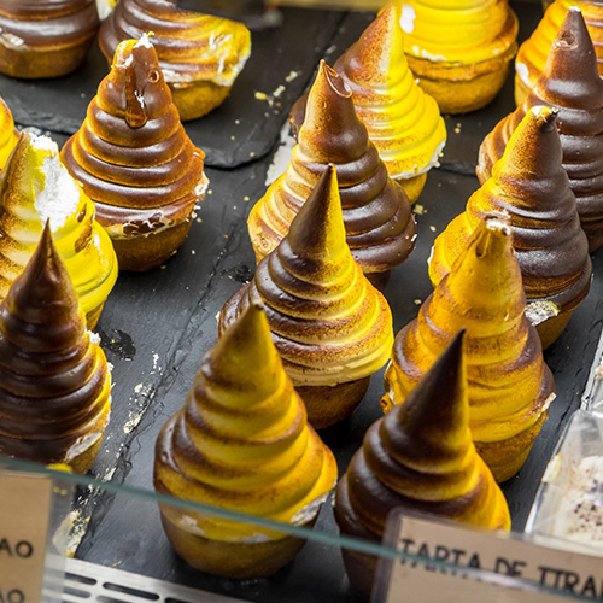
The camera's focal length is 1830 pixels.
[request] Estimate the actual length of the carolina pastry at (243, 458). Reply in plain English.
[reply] Lengthwise, the carolina pastry at (243, 458) comes in at around 103 mm.
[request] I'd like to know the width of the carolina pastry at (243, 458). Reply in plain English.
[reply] The estimated width of the carolina pastry at (243, 458) is 68 mm.
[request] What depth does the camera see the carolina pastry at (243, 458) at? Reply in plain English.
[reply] The camera is separated from the carolina pastry at (243, 458) by 694 mm.
